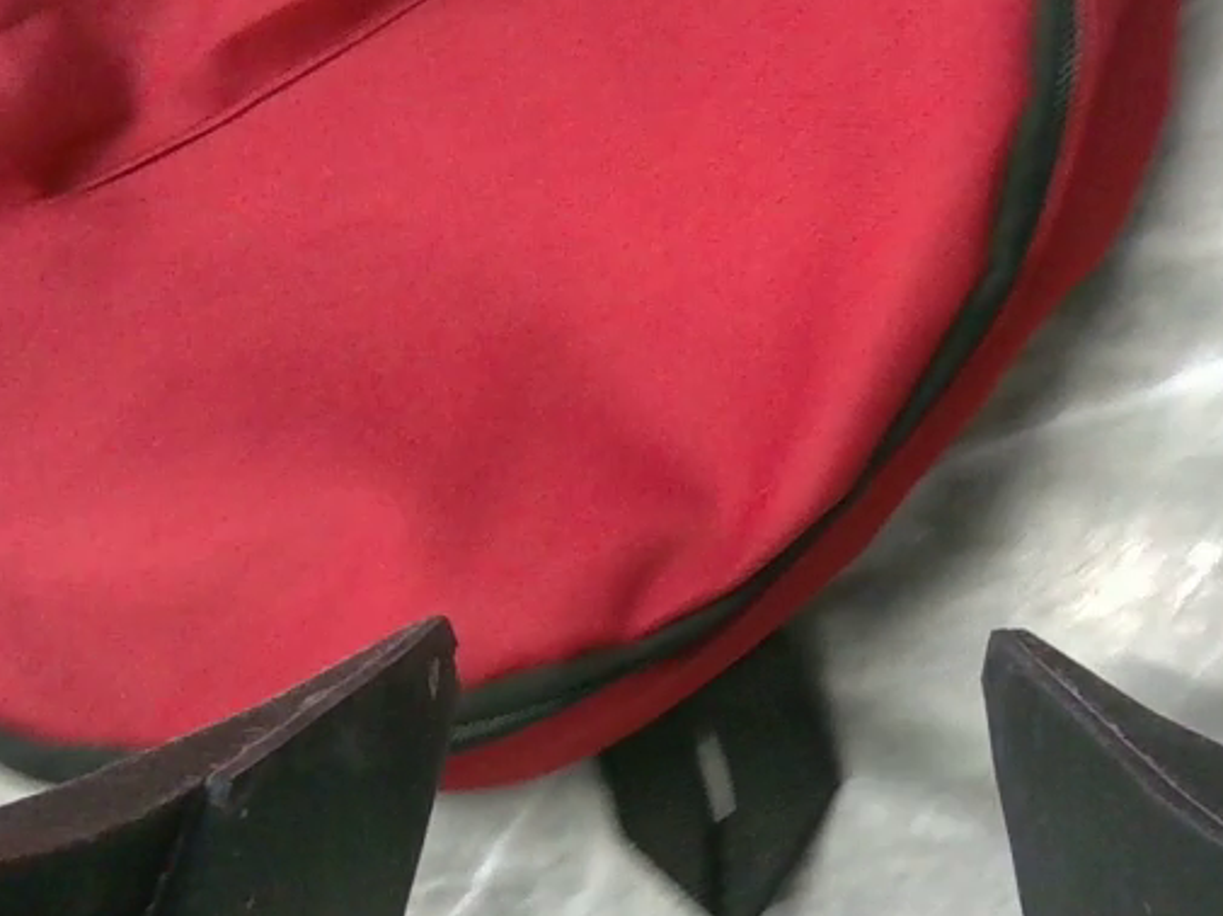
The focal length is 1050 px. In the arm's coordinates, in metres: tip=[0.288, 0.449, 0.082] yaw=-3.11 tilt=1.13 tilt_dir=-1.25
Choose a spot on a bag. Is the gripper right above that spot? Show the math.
Bag: pixel (468, 279)
Where the gripper would land: (904, 666)
Error right in the picture ≈ -0.075 m
Error up in the picture ≈ 0.078 m
Picture right, in the arm's axes = (cos(yaw), sin(yaw)) = (cos(-3.11), sin(-3.11)) = (-1.000, -0.032)
Picture up, in the arm's axes = (-sin(yaw), cos(yaw)) = (0.032, -1.000)
Move = error right × picture right + error up × picture up = -0.075 × (-1.000, -0.032) + 0.078 × (0.032, -1.000) = (0.077, -0.076) m
Goal = tip + move = (0.288, 0.449) + (0.077, -0.076) = (0.365, 0.373) m
Distance to move = √(0.077² + (-0.076)²) = 0.108 m
Lined up (within 0.02 m)? 0.108 ≥ 0.02, so no
